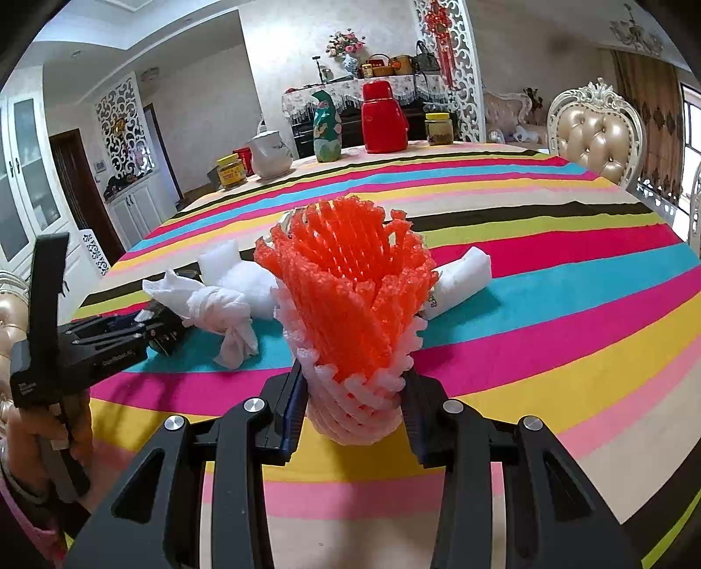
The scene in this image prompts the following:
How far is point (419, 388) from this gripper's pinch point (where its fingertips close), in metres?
0.047

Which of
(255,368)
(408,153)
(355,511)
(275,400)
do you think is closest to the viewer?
(275,400)

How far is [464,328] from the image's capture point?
0.626 feet

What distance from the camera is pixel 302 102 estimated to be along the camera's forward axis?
6.430ft

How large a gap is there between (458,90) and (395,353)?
270.4 cm

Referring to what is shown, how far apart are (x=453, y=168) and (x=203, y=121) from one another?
3.867 metres

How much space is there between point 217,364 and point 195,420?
5.7cm

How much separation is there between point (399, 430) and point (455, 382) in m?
0.048

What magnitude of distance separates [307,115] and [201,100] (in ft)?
6.833

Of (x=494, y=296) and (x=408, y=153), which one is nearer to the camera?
(x=494, y=296)

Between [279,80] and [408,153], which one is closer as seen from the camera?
[408,153]

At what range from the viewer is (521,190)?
38.8 cm

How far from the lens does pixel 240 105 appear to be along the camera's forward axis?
274.9cm

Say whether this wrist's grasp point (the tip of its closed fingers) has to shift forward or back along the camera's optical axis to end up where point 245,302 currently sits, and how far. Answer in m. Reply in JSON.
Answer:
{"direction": "forward", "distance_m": 0.072}

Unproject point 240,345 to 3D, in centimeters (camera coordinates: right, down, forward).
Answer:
(-9.1, 4.6, 20.0)

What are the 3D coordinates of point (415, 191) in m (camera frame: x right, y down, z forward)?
(0.104, -0.165, 0.432)

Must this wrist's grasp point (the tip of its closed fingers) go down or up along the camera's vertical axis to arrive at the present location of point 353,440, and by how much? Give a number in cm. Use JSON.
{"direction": "down", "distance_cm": 3.1}

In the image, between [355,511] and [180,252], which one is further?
[180,252]

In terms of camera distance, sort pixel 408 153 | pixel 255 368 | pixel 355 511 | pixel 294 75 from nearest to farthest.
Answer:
1. pixel 355 511
2. pixel 255 368
3. pixel 408 153
4. pixel 294 75

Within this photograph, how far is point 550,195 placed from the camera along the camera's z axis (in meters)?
0.360

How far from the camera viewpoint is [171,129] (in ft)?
9.118

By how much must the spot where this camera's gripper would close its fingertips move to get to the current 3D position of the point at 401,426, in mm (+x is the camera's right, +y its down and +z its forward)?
(26, 42, 10)

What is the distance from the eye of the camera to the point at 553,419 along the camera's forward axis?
0.116 metres

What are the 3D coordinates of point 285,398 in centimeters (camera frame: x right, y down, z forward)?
(-2.3, 3.7, 8.3)

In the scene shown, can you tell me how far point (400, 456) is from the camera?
0.126 metres

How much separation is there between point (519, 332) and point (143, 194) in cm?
365.6

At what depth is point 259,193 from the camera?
2.033 feet
